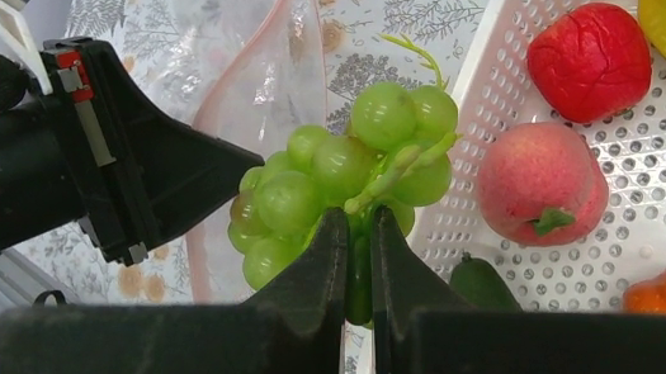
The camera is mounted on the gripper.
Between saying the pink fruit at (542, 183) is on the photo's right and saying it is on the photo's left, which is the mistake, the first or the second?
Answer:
The second
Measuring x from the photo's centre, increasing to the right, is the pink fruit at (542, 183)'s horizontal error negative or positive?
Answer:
Positive
